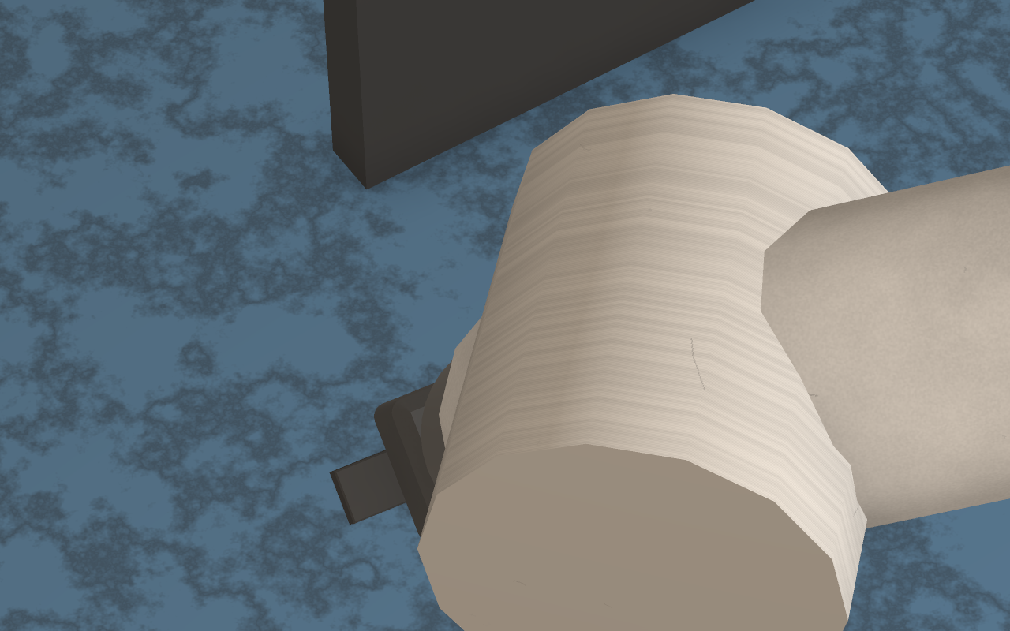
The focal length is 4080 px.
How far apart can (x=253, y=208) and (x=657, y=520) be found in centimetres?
139.8

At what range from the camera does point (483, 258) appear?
2.32m

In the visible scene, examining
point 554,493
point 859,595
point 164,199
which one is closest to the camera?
point 554,493

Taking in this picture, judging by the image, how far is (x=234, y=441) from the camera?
223.3 centimetres

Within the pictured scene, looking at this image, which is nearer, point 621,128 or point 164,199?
point 621,128

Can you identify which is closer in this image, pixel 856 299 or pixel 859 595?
pixel 856 299

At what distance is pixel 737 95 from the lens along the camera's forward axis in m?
2.40

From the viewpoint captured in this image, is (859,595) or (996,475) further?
(859,595)

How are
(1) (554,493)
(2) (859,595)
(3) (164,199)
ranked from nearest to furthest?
1. (1) (554,493)
2. (2) (859,595)
3. (3) (164,199)

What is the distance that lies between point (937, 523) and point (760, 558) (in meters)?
1.24

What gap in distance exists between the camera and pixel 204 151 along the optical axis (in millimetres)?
2373

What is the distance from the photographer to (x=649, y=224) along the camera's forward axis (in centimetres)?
98.9

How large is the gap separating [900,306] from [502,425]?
9.9 centimetres

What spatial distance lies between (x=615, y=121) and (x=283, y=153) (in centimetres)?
136.1

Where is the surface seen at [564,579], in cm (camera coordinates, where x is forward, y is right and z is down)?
(98.7, 1.4, 6.4)

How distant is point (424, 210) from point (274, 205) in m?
0.09

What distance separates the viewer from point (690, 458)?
0.94 metres

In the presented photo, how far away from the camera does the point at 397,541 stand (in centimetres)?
218.7

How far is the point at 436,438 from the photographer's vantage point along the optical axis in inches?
44.17

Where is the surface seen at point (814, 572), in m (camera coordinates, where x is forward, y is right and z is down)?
(0.965, 0.073, 0.061)

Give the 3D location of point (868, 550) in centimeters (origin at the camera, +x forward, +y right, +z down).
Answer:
(218.0, 19.4, 12.6)

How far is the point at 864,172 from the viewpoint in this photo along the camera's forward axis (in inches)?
40.23

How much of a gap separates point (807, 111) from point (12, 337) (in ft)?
1.58
